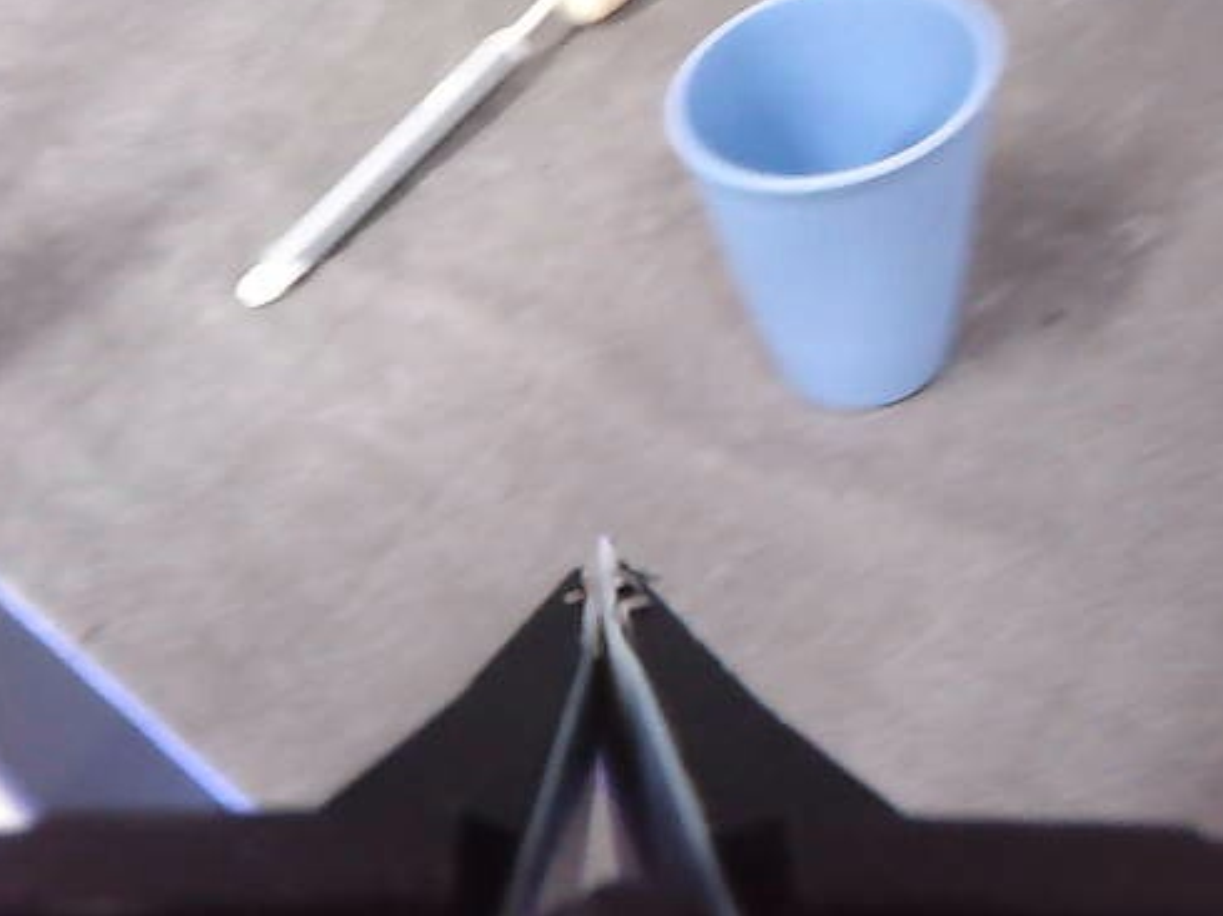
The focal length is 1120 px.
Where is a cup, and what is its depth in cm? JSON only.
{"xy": [829, 111], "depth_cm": 33.8}
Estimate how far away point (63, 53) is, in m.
0.651
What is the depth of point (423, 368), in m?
0.417
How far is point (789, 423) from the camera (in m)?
0.358
